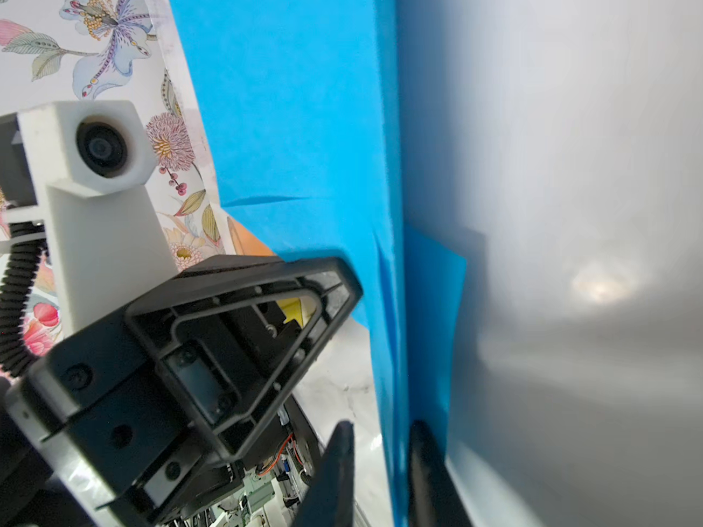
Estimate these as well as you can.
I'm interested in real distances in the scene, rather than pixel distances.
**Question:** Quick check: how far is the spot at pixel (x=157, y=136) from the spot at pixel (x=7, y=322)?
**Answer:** 22.2 inches.

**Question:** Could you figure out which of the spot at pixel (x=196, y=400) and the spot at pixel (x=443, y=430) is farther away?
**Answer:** The spot at pixel (x=196, y=400).

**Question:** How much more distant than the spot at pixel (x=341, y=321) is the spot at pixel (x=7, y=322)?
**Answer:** 1.1 inches.

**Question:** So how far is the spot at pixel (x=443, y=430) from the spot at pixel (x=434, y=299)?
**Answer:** 1.2 inches.

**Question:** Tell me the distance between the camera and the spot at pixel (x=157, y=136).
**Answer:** 24.6 inches.

